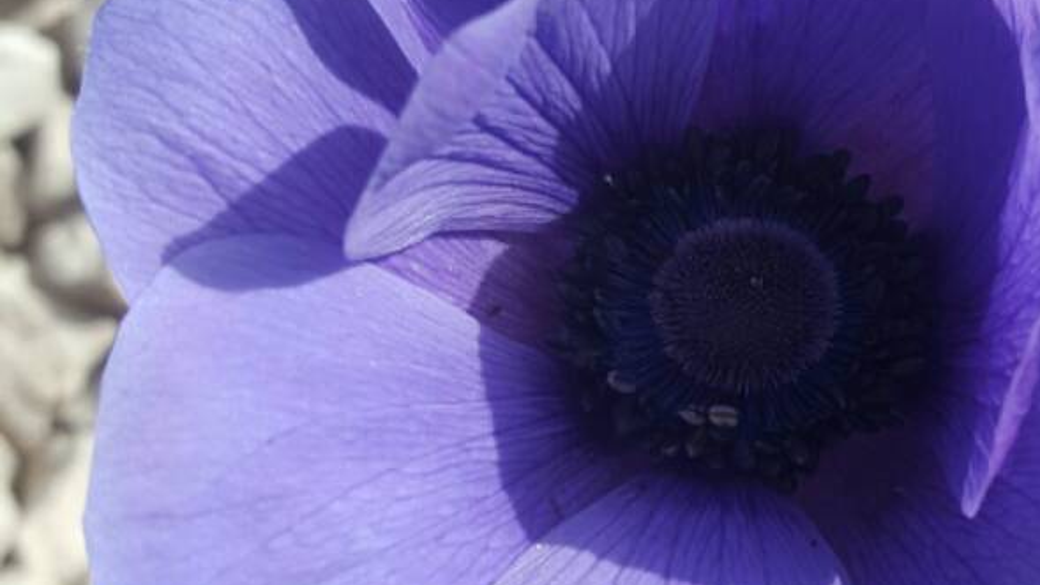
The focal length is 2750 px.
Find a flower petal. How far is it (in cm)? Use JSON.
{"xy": [320, 539], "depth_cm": 17.2}
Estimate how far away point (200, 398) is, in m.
0.171
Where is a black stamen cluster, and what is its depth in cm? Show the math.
Pixel: (742, 304)
Edge pixels: (562, 276), (926, 333)
Size in the image = √((926 - 562)² + (333 - 276)²) = 368 px
Physical size ≈ 2.6 cm
Depth = focal length × physical size / size in the image = 2750 × 2.6 / 368 = 19.4 cm
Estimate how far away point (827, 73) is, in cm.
18.1
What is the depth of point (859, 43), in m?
0.179
